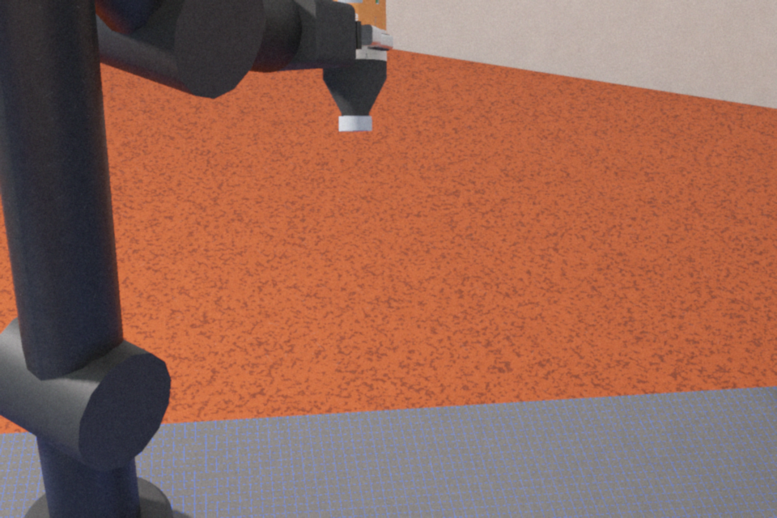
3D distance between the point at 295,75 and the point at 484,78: 1.9 feet
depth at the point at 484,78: 11.4 feet
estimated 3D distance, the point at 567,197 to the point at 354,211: 1.8 feet
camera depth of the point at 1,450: 3.5 feet
